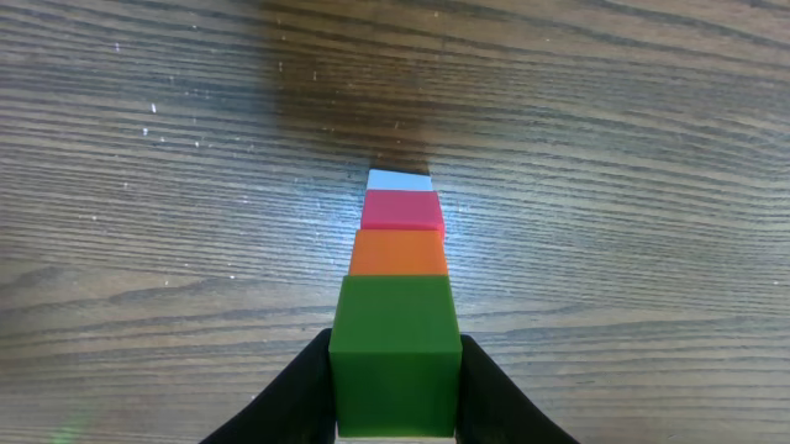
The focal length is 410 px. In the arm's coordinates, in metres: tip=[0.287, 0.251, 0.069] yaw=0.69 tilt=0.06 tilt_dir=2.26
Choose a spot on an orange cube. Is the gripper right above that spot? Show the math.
Orange cube: at (398, 252)
Where the gripper would land: (394, 350)
Gap right in the image ≈ 0.000 m
Gap up in the image ≈ 0.019 m
Image right, in the arm's axes = (cos(yaw), sin(yaw)) = (cos(0.69), sin(0.69)) = (0.771, 0.637)
Image up, in the arm's axes = (-sin(yaw), cos(yaw)) = (-0.637, 0.771)
Move = gap right * image right + gap up * image up = 0.000 * (0.771, 0.637) + 0.019 * (-0.637, 0.771) = (-0.012, 0.015) m
New position = tip + move = (0.287, 0.251) + (-0.012, 0.015) = (0.275, 0.266) m
Length of the move = sqrt((-0.012)^2 + 0.015^2) = 0.019 m
Lined up (within 0.02 m)? 0.019 < 0.02, so yes
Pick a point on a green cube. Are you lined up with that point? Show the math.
Green cube: at (395, 323)
Where the gripper would land: (394, 350)
Gap right in the image ≈ 0.000 m
Gap up in the image ≈ 0.018 m
Image right, in the arm's axes = (cos(yaw), sin(yaw)) = (cos(0.69), sin(0.69)) = (0.771, 0.637)
Image up, in the arm's axes = (-sin(yaw), cos(yaw)) = (-0.637, 0.771)
Move = gap right * image right + gap up * image up = 0.000 * (0.771, 0.637) + 0.018 * (-0.637, 0.771) = (-0.011, 0.014) m
New position = tip + move = (0.287, 0.251) + (-0.011, 0.014) = (0.276, 0.265) m
Length of the move = sqrt((-0.011)^2 + 0.014^2) = 0.018 m
Lined up (within 0.02 m)? 0.018 < 0.02, so yes
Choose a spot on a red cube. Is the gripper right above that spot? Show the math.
Red cube: at (401, 211)
Where the gripper would land: (394, 350)
Gap right in the image ≈ 0.001 m
Gap up in the image ≈ 0.021 m
Image right, in the arm's axes = (cos(yaw), sin(yaw)) = (cos(0.69), sin(0.69)) = (0.771, 0.637)
Image up, in the arm's axes = (-sin(yaw), cos(yaw)) = (-0.637, 0.771)
Move = gap right * image right + gap up * image up = 0.001 * (0.771, 0.637) + 0.021 * (-0.637, 0.771) = (-0.013, 0.017) m
New position = tip + move = (0.287, 0.251) + (-0.013, 0.017) = (0.274, 0.268) m
Length of the move = sqrt((-0.013)^2 + 0.017^2) = 0.021 m
Lined up (within 0.02 m)? 0.021 >= 0.02, so no
